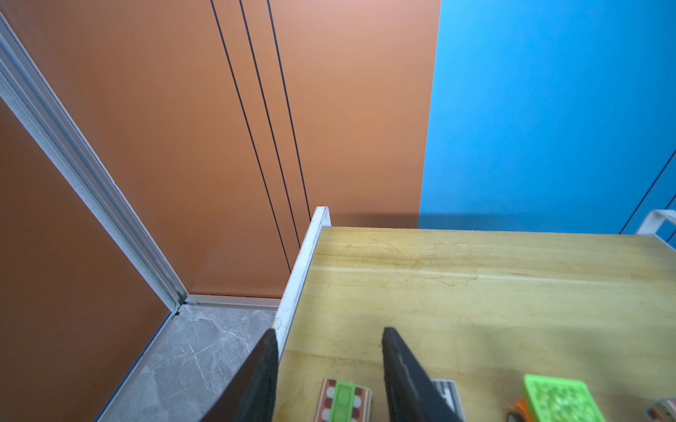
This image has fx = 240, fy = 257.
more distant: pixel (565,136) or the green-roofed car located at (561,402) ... pixel (565,136)
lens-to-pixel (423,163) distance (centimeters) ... 37.4
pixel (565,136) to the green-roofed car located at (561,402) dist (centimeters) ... 35.8
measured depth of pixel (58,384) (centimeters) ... 41.0
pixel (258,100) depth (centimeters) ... 35.6
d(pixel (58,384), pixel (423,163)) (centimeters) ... 71.3
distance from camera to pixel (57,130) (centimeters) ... 40.4
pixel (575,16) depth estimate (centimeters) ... 26.0
